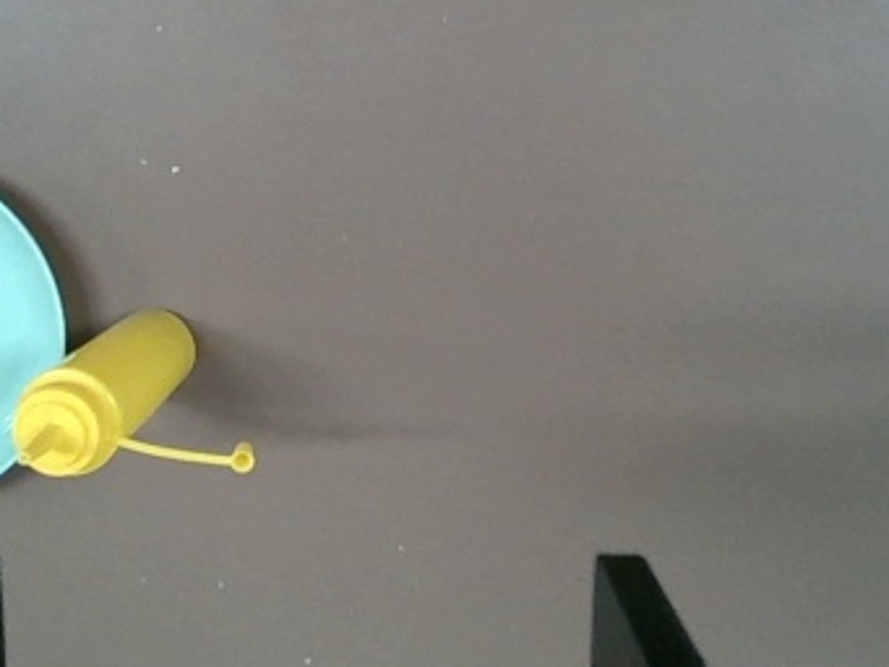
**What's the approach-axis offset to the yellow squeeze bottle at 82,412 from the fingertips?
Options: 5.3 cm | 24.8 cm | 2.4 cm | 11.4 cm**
24.8 cm

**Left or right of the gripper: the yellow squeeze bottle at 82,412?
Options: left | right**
left

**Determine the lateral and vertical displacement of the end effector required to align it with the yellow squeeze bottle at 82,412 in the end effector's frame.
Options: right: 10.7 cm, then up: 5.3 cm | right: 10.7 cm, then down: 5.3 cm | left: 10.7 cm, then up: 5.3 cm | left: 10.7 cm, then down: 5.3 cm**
left: 10.7 cm, then down: 5.3 cm

